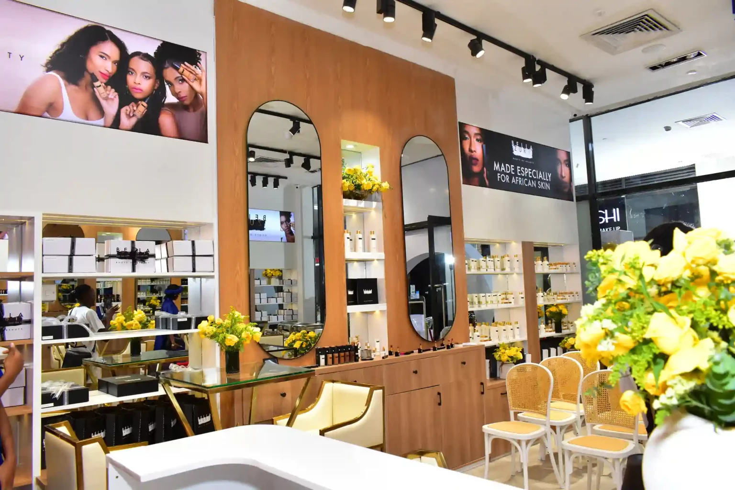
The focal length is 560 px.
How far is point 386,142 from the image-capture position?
17.9ft

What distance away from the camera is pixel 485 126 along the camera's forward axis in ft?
21.7

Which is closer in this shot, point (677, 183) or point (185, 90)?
point (185, 90)

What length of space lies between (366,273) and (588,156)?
4.41 meters

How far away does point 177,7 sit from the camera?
410 cm

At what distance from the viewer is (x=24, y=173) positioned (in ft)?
11.0

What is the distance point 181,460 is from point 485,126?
5.50m

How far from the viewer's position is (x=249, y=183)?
4340 mm

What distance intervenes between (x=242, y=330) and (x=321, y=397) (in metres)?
0.91

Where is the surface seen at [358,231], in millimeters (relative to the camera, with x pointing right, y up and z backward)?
(-88, 128, -5262)

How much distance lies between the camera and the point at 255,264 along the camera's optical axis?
4336 millimetres

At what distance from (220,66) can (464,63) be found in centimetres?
309

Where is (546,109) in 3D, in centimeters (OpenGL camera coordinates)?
(245, 185, -765)

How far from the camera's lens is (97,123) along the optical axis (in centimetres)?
366

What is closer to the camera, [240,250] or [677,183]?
[240,250]

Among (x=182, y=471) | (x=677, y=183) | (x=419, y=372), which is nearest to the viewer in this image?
(x=182, y=471)

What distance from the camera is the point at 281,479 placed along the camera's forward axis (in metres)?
2.32

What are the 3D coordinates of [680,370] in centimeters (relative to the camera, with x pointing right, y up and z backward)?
(56, -23, -101)

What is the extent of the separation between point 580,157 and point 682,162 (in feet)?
4.33

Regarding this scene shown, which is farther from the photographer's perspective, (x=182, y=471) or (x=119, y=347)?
(x=119, y=347)

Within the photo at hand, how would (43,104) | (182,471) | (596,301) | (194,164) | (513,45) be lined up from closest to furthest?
(596,301) → (182,471) → (43,104) → (194,164) → (513,45)

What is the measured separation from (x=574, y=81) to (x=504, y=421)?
4.20 m

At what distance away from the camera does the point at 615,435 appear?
13.8 feet
